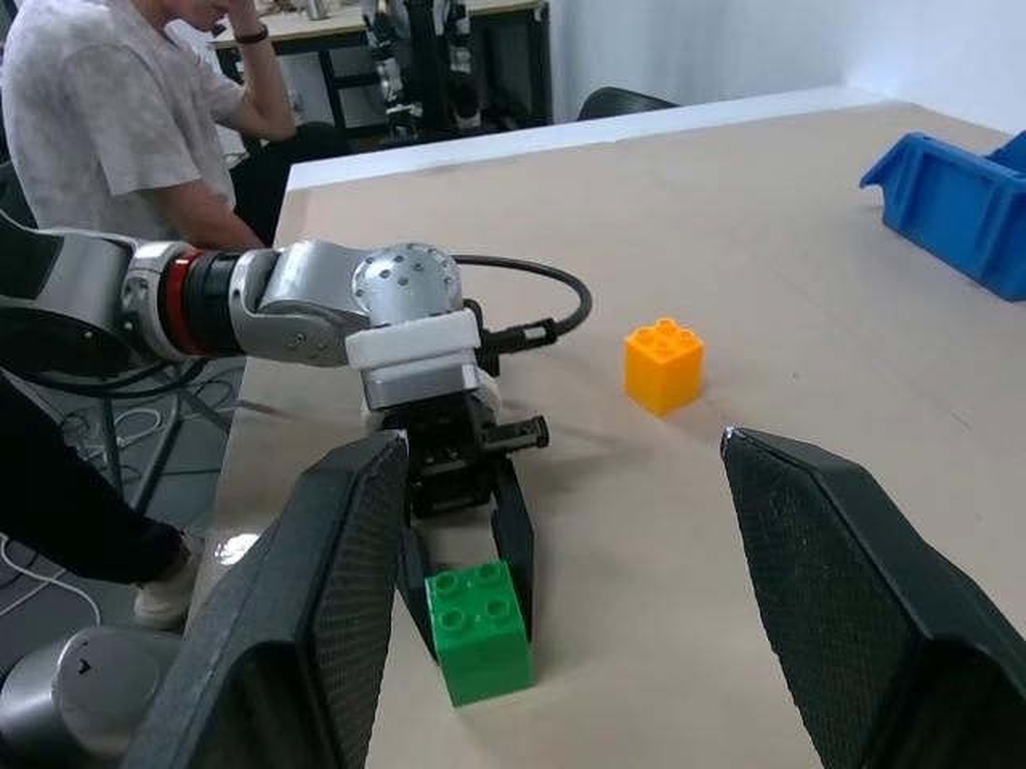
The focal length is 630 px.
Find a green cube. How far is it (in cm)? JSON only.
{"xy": [483, 649], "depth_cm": 21.9}
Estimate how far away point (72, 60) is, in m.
0.828
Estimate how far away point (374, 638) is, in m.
0.079
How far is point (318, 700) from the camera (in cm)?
6.2
